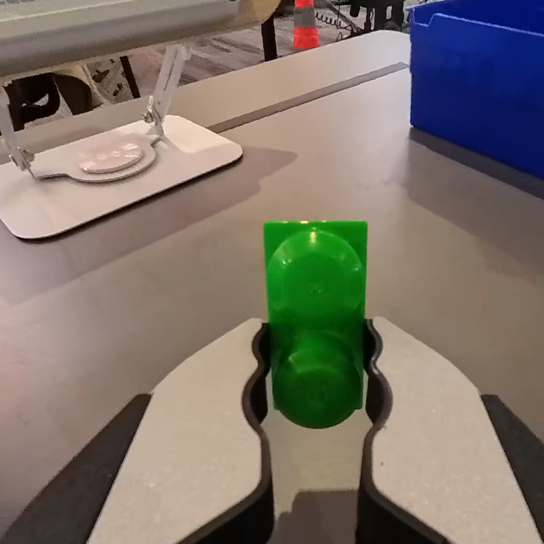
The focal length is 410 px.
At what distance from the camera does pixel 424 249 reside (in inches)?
11.91

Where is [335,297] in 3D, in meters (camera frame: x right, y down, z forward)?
(0.019, 0.009, 0.112)

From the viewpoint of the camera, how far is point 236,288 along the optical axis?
0.955 ft

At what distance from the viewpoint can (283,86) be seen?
2.044 ft

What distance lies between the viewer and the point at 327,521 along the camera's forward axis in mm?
157

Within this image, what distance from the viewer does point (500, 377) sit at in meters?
0.204

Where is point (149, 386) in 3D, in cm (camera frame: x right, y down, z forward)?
(-6.7, 6.8, 23.2)

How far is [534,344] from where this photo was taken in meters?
0.219

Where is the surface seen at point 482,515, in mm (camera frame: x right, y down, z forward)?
(35, 40, 56)

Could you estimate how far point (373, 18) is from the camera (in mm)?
3331

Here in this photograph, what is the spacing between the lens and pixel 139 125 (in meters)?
0.537

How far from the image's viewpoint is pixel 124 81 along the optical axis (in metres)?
2.356
